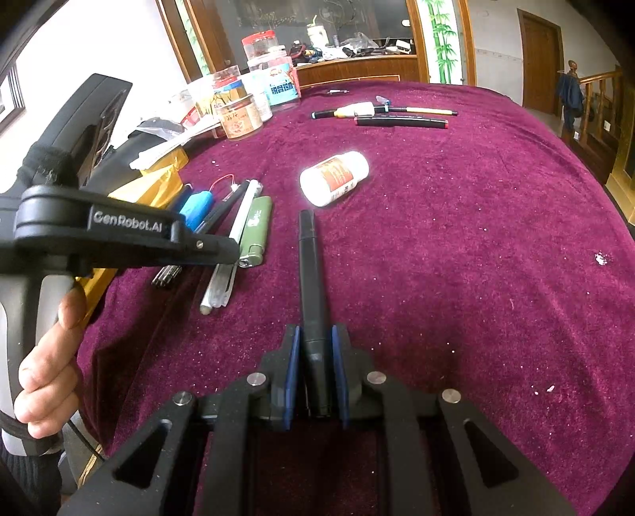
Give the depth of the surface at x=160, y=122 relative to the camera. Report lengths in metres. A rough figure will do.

Roughly 1.10 metres

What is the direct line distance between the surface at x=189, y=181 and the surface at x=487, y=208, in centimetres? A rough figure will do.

Roughly 41 centimetres

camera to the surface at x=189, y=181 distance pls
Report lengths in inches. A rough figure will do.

Roughly 14 inches

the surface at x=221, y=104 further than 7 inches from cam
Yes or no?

Yes

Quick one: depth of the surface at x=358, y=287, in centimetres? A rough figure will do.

Roughly 15 centimetres

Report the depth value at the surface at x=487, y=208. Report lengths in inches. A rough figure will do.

Roughly 6 inches

